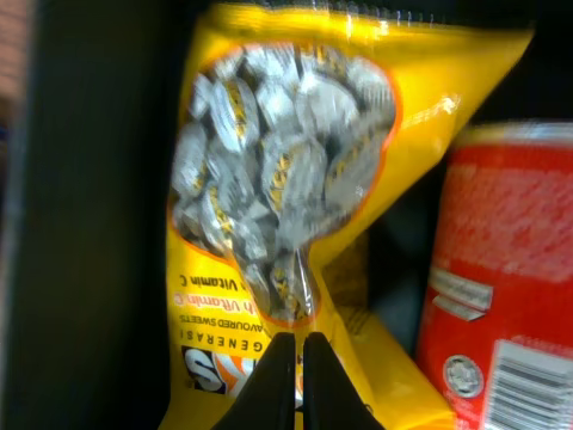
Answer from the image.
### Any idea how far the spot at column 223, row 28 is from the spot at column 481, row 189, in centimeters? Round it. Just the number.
10

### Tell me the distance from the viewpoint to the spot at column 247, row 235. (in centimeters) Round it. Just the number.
12

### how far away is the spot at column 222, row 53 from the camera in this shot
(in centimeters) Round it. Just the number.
13

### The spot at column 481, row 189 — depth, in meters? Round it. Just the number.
0.11

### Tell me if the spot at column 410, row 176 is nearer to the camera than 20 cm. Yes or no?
Yes

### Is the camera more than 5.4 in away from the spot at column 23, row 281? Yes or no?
No

